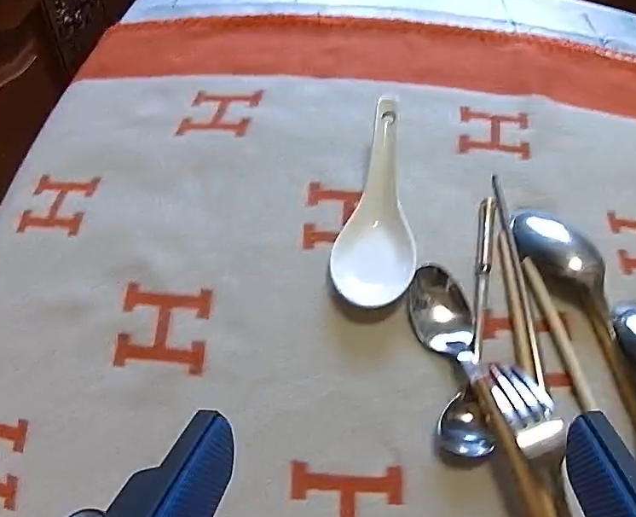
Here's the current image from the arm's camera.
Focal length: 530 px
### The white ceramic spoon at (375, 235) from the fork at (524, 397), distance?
Straight line: 10.5 cm.

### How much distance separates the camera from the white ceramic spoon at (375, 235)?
About 25.6 cm from the camera.

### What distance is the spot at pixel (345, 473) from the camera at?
It's 19.9 cm away.

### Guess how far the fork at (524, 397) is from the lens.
Roughly 20.0 cm from the viewpoint.

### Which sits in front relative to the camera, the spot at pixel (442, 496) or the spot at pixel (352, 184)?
Pretty sure it's the spot at pixel (442, 496).

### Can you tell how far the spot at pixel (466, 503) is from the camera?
Maybe 18.9 cm.

